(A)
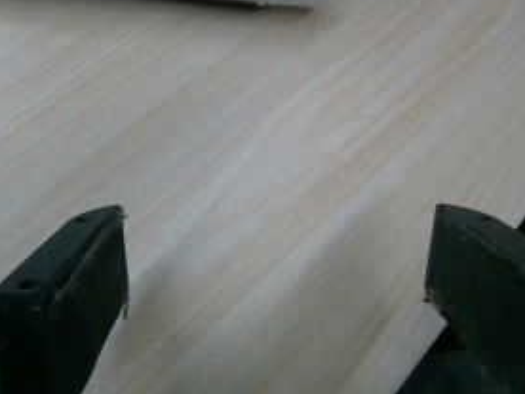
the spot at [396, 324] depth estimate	11.3 cm
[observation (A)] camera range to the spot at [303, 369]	10.7 cm
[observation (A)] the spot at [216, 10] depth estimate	15.9 cm
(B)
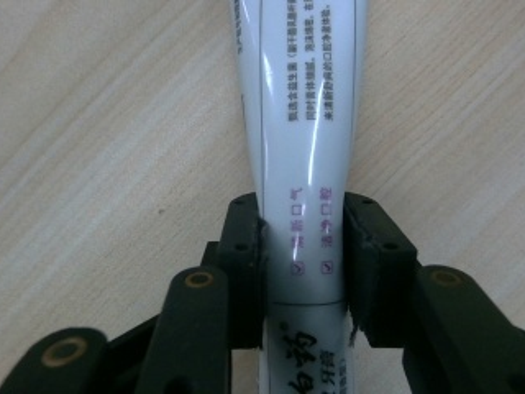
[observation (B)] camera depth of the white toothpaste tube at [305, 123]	8.1 cm
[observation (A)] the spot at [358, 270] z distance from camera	11.9 cm
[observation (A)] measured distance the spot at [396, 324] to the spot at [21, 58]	15.1 cm
